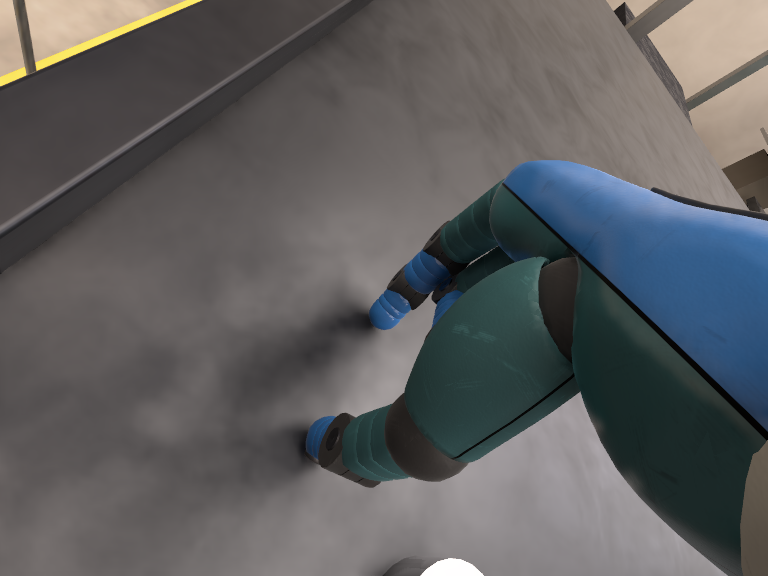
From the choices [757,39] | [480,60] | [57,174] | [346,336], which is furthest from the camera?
[757,39]

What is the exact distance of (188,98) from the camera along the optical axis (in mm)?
150

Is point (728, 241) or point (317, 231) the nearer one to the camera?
point (728, 241)

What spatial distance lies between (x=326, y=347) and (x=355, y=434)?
0.197 ft

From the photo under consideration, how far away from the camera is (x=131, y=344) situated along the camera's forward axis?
134 mm

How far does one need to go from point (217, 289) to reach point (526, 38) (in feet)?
1.609

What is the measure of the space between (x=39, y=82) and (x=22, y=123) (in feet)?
0.049

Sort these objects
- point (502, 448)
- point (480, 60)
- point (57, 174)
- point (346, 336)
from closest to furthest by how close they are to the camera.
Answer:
point (57, 174) → point (346, 336) → point (502, 448) → point (480, 60)

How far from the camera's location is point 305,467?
0.154m

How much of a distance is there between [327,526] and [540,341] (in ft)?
0.364

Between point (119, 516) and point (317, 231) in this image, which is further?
point (317, 231)

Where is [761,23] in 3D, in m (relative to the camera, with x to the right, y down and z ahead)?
(2.756, -1.931, 3.244)

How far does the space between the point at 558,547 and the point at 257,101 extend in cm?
25.8

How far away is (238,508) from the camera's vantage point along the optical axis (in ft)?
0.445

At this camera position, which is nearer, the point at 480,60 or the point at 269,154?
the point at 269,154

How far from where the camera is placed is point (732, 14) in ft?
10.709

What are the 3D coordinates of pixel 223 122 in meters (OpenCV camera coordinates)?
(-0.068, -0.070, 0.187)

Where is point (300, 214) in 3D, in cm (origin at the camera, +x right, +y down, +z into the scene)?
(-3.7, -3.2, 19.5)

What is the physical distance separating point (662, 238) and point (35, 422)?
0.477 ft

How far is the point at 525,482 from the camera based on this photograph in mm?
221

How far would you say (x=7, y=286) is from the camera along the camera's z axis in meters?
0.120

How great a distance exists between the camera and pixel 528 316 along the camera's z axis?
8.1 cm

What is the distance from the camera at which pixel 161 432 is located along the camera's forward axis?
0.130 meters
